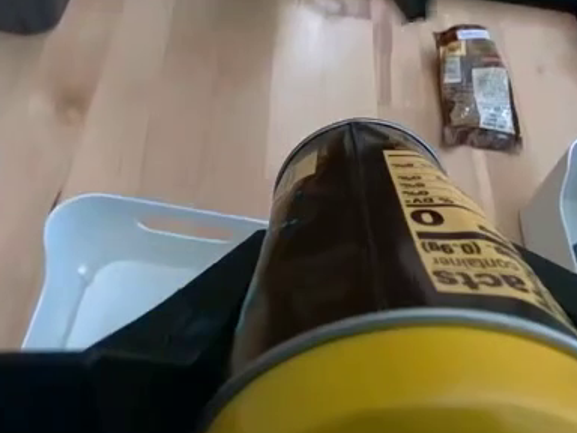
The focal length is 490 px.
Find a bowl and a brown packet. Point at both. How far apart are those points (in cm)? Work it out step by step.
Bowl: at (122, 263), depth ≈ 32.5 cm
Brown packet: at (475, 81), depth ≈ 44.4 cm
Offset in the image plane ≈ 30.8 cm
Depth offset = 44.4 − 32.5 = 11.9 cm
Total distance = √(offset in the image plane² + depth offset²) = √(30.8² + 11.9²) = 33.0 cm
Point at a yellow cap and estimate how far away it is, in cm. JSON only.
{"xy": [425, 391], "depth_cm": 4.5}
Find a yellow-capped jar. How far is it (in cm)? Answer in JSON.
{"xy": [392, 233], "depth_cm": 6.7}
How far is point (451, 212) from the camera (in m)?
0.075
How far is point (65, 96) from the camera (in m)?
0.388
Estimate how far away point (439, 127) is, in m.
0.435
